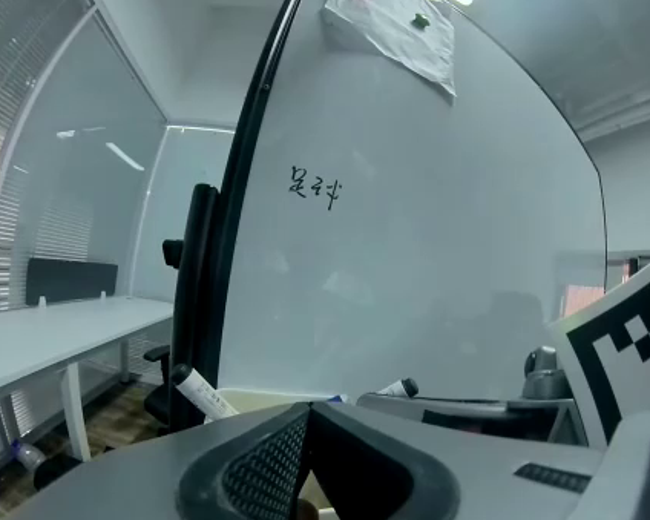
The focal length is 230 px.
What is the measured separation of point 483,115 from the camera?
0.30 metres

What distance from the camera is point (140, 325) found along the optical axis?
0.99 meters

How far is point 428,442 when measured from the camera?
0.200 feet

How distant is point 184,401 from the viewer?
143 millimetres

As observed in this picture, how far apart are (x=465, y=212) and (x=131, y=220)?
2.22m

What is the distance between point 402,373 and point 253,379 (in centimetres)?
15.7

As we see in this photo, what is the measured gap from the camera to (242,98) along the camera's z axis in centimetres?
184.2

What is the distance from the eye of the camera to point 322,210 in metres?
0.21

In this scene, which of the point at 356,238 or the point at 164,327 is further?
the point at 164,327

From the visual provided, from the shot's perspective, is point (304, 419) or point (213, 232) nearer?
point (304, 419)

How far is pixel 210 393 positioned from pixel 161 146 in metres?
2.42

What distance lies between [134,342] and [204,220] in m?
2.30

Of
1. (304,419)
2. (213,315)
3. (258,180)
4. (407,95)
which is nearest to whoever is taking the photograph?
(304,419)

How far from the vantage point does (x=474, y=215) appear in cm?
27.2

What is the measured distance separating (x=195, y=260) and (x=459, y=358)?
31.0cm

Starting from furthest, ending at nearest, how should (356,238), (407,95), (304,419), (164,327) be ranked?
(164,327) → (407,95) → (356,238) → (304,419)

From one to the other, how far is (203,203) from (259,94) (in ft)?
0.40

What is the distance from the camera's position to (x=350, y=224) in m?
0.22

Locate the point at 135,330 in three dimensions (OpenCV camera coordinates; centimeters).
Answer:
(-97.0, 33.8, 93.3)

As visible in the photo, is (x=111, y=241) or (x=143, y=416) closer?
(x=143, y=416)

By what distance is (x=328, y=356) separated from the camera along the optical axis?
20.2 centimetres

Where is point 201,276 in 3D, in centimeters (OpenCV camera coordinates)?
(-9.5, 1.1, 16.5)

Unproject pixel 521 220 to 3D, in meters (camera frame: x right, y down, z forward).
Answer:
(0.314, -0.072, 0.314)
